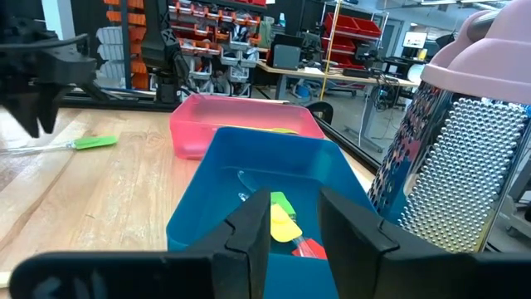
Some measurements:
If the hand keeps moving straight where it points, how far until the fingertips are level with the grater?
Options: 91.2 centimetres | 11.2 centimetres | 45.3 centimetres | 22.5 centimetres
11.2 centimetres
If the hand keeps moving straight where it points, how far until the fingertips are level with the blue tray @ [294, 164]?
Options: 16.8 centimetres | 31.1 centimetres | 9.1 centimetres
31.1 centimetres
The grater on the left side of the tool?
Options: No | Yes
No
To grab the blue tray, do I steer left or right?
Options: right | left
right
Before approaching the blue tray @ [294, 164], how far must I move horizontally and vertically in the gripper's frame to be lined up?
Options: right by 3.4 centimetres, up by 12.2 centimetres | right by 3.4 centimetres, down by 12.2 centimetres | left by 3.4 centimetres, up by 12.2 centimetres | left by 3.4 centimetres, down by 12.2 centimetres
right by 3.4 centimetres, down by 12.2 centimetres
